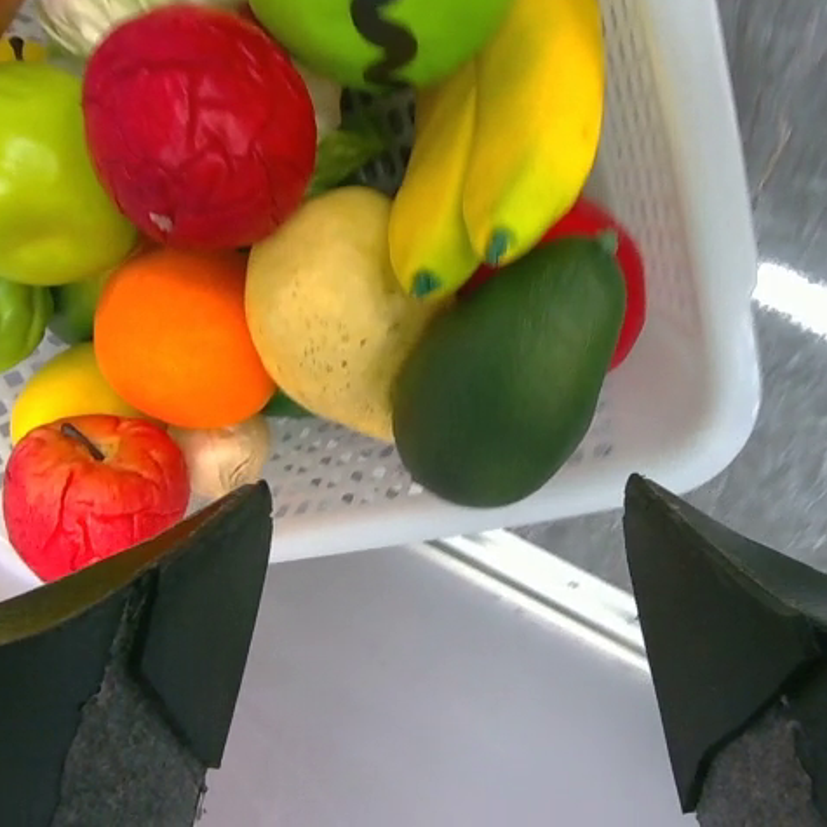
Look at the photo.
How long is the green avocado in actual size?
9.2 cm.
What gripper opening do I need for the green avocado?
5.2 cm.
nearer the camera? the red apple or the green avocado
The green avocado.
